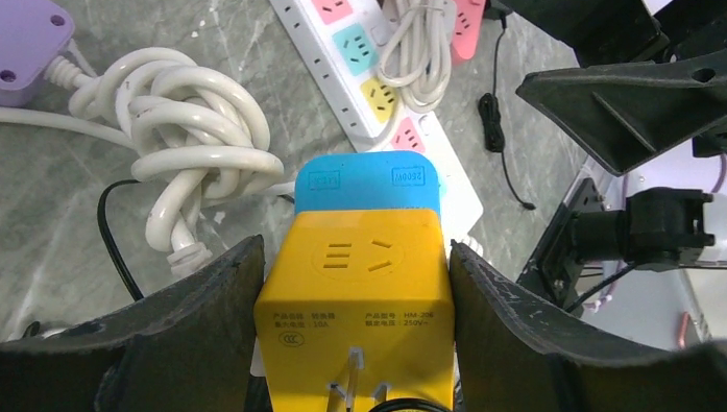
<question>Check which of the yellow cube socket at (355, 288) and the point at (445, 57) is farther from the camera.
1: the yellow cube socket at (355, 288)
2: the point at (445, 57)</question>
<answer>2</answer>
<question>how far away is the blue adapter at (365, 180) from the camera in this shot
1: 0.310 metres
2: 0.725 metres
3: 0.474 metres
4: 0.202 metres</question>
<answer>4</answer>
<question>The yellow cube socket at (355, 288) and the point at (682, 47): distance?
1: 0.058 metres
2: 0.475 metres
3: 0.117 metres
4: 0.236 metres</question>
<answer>4</answer>
